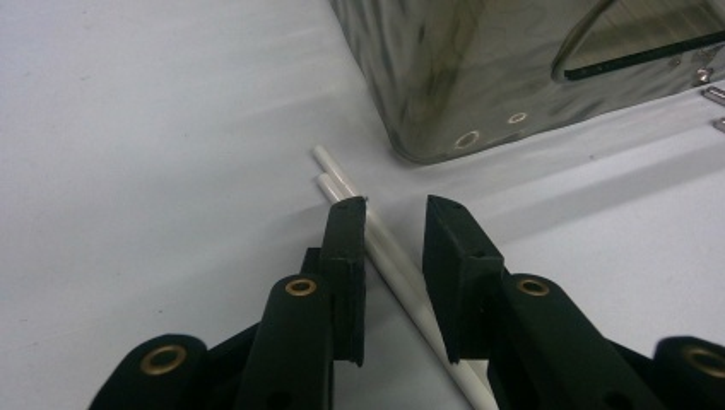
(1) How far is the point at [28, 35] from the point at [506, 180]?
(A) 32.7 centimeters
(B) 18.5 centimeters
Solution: (B)
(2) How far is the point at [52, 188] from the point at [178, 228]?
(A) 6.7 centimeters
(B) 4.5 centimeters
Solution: (B)
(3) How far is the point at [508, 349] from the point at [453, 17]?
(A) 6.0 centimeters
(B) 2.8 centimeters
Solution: (A)
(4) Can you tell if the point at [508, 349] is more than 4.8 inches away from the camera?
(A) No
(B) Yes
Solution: (A)
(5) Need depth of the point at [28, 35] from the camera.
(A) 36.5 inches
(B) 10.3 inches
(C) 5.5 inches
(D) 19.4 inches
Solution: (C)
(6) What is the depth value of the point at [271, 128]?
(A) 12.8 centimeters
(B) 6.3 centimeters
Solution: (A)
